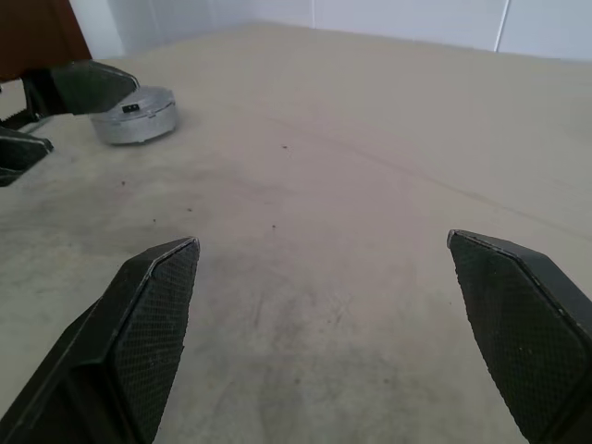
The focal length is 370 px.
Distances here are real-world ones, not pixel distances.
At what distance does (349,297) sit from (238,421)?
0.088m

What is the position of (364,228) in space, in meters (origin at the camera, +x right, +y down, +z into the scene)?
(0.050, 0.006, 0.255)

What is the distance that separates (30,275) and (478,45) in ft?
2.183

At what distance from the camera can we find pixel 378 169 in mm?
315

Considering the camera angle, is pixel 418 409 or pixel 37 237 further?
pixel 37 237

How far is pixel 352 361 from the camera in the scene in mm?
179

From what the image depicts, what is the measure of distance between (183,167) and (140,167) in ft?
0.152

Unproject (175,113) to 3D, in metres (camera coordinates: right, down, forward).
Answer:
(-0.137, -0.126, 0.421)

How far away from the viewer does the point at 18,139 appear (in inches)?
6.23

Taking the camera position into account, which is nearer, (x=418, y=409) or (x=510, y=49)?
(x=418, y=409)

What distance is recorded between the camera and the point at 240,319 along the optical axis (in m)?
0.207

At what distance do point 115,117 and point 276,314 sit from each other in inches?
11.84

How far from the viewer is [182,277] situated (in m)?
0.090

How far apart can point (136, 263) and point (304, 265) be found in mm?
164

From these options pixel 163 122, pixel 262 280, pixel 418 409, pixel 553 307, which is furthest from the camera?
pixel 163 122

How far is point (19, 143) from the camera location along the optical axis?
158 mm

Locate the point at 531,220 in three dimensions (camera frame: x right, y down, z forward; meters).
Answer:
(0.162, 0.000, 0.245)

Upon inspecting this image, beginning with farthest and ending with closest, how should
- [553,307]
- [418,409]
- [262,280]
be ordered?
[262,280] > [418,409] > [553,307]

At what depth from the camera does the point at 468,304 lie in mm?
91

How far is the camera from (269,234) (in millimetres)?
261

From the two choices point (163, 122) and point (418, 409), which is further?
point (163, 122)

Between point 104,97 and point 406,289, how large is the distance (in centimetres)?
21.8

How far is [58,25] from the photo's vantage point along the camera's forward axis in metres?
0.926
